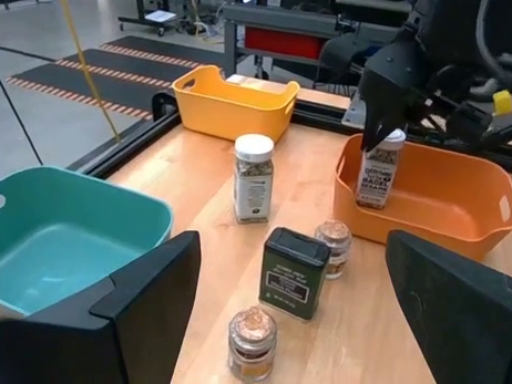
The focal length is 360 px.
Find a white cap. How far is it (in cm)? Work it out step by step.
Location: (252, 145)
Opposite edges: (235, 148), (273, 148)
Size in pixels = 273 - 235 = 38 px
Real size: about 4.3 cm
Depth = focal length * real size / size in pixels = 360 * 4.3 / 38 = 40.7 cm
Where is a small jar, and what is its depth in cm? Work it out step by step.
Location: (252, 324)
Opposite edges: (228, 344), (275, 344)
Size in pixels = 275 - 228 = 47 px
Real size: about 3.7 cm
Depth = focal length * real size / size in pixels = 360 * 3.7 / 47 = 28.3 cm
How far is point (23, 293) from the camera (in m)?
0.36
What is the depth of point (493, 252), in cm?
44.2
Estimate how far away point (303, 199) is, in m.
0.51
